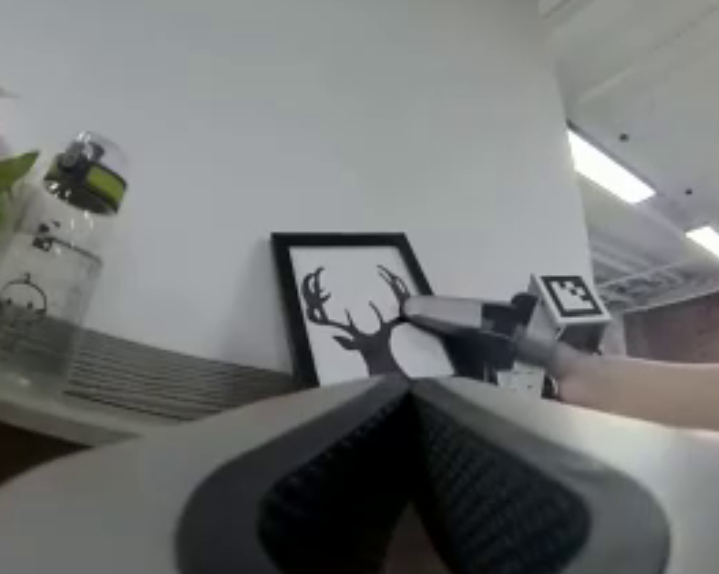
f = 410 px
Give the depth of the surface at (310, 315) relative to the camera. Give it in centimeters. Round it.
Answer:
39 cm.
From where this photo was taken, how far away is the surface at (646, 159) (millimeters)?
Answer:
2352 mm.
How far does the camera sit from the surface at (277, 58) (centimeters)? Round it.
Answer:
45 cm.
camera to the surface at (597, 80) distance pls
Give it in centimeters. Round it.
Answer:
175 cm.
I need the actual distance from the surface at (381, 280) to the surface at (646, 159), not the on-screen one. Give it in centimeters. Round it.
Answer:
284 cm.
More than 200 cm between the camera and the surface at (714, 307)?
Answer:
Yes.
